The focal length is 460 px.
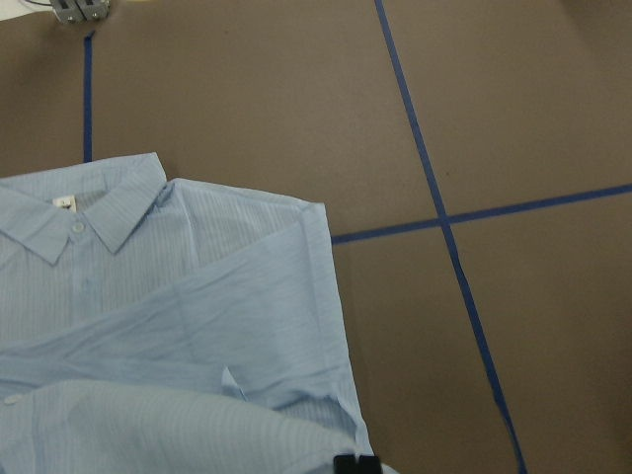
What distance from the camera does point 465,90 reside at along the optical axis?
0.58 meters

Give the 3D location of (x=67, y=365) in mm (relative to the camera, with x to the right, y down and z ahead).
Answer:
(-247, 129, 450)

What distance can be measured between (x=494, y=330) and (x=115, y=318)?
388 mm

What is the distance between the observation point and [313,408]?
43.8cm

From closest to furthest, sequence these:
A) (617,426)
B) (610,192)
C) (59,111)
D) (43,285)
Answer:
(617,426), (43,285), (610,192), (59,111)

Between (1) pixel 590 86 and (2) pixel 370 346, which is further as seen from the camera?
(1) pixel 590 86

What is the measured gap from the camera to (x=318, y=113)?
0.57m

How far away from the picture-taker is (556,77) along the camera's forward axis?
587mm

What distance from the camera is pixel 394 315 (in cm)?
47.4

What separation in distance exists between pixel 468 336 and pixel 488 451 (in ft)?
0.35

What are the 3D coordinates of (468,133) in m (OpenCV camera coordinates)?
(0.184, -0.124, 0.556)

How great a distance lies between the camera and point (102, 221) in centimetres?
51.3

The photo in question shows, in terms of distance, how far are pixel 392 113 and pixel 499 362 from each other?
1.030ft

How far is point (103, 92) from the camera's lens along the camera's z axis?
0.58 metres

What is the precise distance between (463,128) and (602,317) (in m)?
0.26

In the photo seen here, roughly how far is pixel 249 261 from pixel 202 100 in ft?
0.74

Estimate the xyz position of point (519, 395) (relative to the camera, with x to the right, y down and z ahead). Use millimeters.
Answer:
(196, 155, 442)

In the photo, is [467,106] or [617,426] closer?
[617,426]

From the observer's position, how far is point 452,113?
0.57 metres

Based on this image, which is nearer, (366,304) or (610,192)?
(366,304)

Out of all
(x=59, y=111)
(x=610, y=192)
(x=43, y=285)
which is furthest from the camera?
(x=59, y=111)

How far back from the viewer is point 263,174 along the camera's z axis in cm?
53.7

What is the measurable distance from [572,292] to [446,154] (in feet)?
0.67
